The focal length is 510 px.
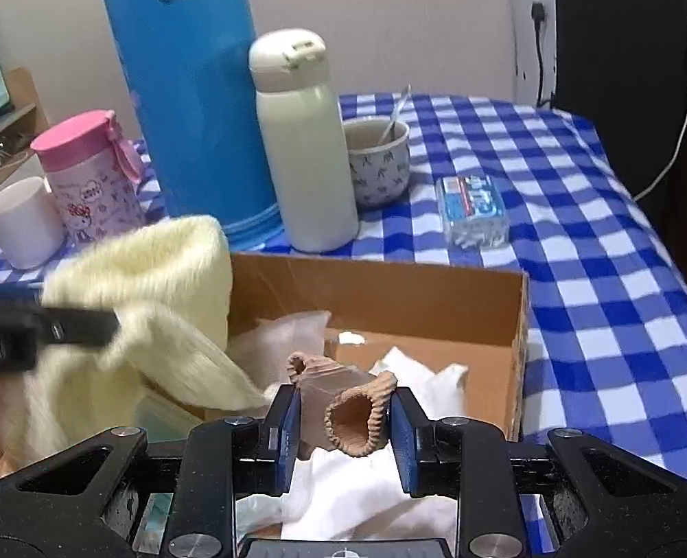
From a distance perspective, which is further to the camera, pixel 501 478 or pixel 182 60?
pixel 182 60

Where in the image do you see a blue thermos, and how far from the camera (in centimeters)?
[187, 56], 37.3 centimeters

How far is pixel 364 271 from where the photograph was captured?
1.069 feet

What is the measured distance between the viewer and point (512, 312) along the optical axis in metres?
0.310

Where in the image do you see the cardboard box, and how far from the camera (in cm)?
[415, 296], 32.6 cm

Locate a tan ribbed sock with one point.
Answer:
[355,414]

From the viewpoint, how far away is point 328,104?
0.385 meters

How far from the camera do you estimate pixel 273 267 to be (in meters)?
0.350

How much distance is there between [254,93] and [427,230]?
0.197 m

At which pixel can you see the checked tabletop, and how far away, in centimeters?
(586, 296), 35.9 centimeters

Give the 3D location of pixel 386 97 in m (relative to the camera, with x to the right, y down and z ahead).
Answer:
(0.066, -0.283, 0.763)

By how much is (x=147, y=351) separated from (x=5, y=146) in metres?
1.239

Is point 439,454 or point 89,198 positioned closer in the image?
point 439,454

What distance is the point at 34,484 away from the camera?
0.221 feet

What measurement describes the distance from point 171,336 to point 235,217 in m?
0.242

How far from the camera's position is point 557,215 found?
45.0 cm

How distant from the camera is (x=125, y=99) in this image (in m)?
1.165

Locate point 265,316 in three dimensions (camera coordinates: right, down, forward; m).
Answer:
(-0.058, 0.027, 0.377)

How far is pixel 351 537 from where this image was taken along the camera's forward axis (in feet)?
0.744

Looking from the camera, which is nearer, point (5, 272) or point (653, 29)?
point (5, 272)

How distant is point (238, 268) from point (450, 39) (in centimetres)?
90.6
